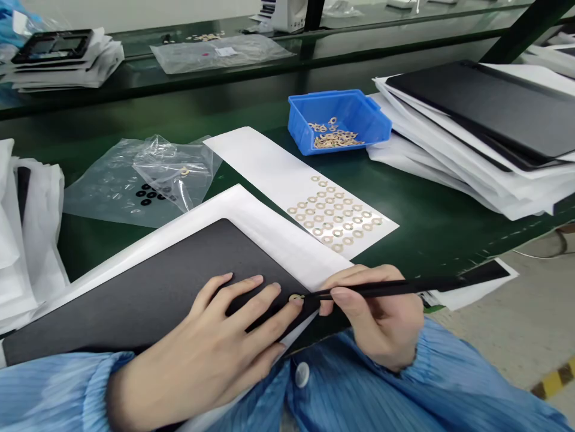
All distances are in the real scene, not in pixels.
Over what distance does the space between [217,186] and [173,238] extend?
0.119 metres

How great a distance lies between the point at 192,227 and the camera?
7.92 inches

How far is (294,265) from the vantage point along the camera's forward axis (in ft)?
0.649

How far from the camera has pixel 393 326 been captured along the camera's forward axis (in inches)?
5.59

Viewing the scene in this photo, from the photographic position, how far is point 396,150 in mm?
304

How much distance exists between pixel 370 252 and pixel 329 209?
84 millimetres

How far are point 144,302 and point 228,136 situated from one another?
0.337m

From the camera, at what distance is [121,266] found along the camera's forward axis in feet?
0.556

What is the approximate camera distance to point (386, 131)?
0.286 meters

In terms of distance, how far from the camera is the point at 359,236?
24.5 cm

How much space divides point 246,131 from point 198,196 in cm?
19.7

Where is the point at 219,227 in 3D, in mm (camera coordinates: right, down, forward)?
(-81, 18, 210)

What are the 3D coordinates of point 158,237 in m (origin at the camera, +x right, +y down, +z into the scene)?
(-0.143, 0.031, 0.188)

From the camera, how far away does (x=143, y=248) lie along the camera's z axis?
18.0 centimetres

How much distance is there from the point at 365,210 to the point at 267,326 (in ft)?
0.693

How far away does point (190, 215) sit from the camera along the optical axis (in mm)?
206

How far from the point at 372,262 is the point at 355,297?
10.1cm

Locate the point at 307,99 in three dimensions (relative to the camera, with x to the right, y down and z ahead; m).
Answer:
(0.030, -0.251, 0.306)
